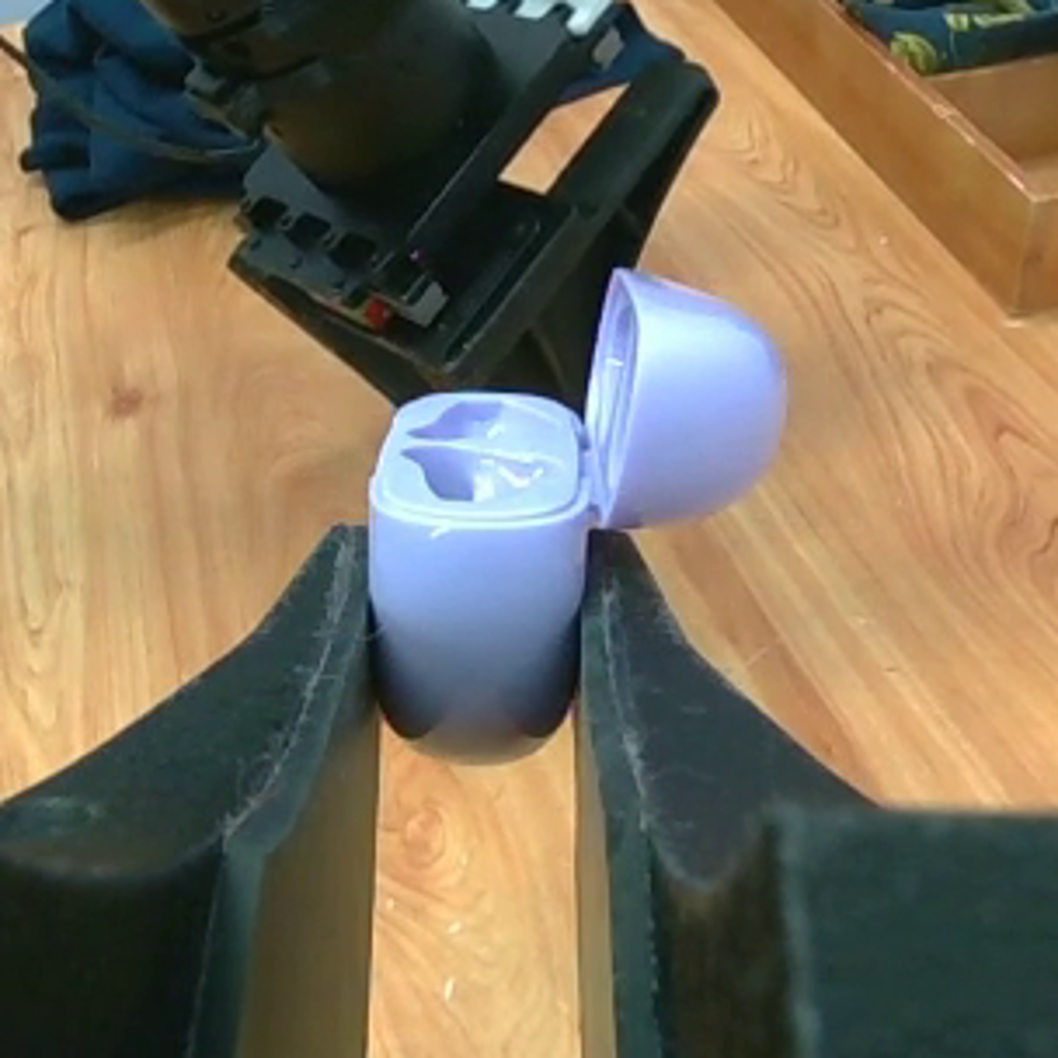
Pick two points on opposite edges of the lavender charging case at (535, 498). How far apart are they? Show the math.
Real size ~ 4.7 cm
Opposite edges: (380, 688), (702, 295)
Size in the image = sqrt((702 - 380)**2 + (688 - 295)**2) = 508 px
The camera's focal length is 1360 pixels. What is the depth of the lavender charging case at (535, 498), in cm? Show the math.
Depth = focal length * real size / size in the image = 1360 * 4.7 / 508 = 12.6 cm
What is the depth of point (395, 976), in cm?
29.6
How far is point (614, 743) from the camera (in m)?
0.091
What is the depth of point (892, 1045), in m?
0.035
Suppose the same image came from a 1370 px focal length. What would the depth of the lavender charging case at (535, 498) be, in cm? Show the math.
Depth = focal length * real size / size in the image = 1370 * 4.7 / 508 = 12.7 cm
